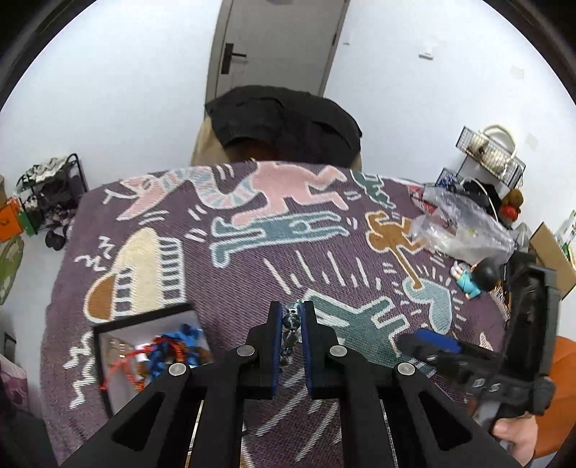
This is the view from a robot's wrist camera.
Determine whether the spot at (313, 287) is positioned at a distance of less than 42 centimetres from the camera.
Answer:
yes
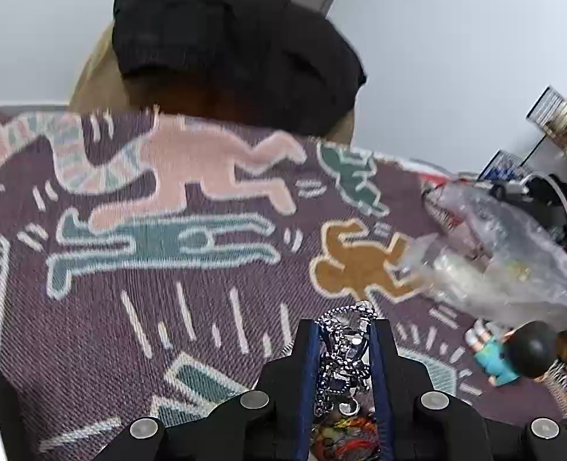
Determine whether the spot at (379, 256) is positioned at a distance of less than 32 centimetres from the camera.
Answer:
no
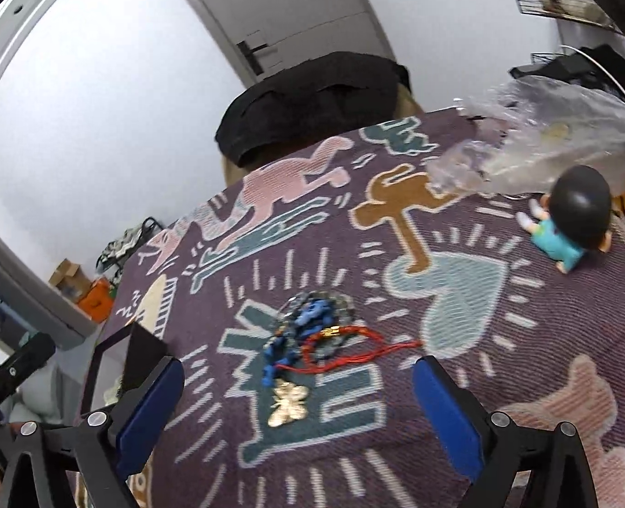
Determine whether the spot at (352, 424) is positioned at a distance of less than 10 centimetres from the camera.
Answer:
no
